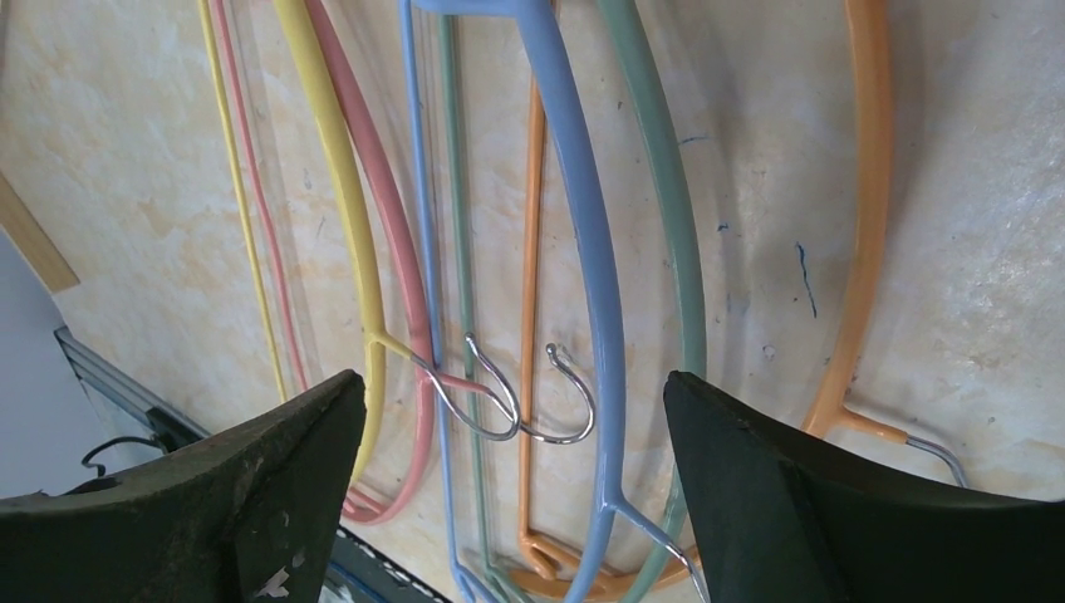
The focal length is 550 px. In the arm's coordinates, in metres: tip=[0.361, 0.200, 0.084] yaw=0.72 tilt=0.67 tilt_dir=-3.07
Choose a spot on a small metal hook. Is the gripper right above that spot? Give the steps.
Small metal hook: pixel (511, 411)
Where the gripper would land: (617, 289)
Error right in the image ≈ -0.049 m
Error up in the image ≈ -0.080 m
Image right, in the arm's axes = (cos(yaw), sin(yaw)) = (cos(0.72), sin(0.72)) = (0.752, 0.659)
Image up, in the arm's axes = (-sin(yaw), cos(yaw)) = (-0.659, 0.752)
Move = error right × image right + error up × image up = -0.049 × (0.752, 0.659) + (-0.080) × (-0.659, 0.752) = (0.016, -0.092) m
New position = tip + move = (0.361, 0.200) + (0.016, -0.092) = (0.377, 0.108) m
Length of the move = √(0.016² + (-0.092)²) = 0.093 m
Lined up (within 0.02 m)? 0.093 ≥ 0.02, so no
